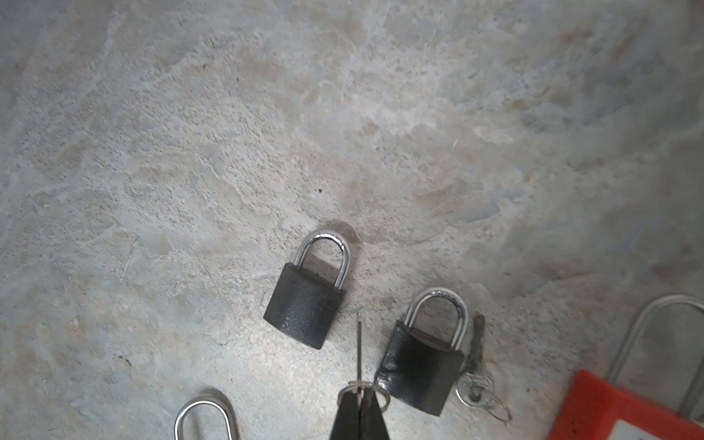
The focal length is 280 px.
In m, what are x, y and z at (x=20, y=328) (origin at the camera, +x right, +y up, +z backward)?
(-0.209, -0.064, -0.171)

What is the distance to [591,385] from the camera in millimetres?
107

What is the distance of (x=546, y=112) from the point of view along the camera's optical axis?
4.99 inches

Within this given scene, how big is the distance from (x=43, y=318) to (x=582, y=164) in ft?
0.996

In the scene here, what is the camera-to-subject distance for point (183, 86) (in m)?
0.160

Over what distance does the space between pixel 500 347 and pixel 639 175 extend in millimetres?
89

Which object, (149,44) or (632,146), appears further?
(149,44)

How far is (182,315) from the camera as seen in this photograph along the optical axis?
151 millimetres

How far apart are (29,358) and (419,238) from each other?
0.814ft

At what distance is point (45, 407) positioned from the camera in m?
0.165

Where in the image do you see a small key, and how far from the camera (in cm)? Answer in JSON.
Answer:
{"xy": [359, 350], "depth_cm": 13.3}

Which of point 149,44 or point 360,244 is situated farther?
point 149,44

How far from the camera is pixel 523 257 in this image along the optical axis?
0.124 meters

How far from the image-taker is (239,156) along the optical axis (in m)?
0.151

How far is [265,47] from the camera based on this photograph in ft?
0.500

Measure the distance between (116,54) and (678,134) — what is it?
0.276m

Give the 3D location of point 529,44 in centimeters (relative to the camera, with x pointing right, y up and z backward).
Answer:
(7.8, 7.1, -13.0)
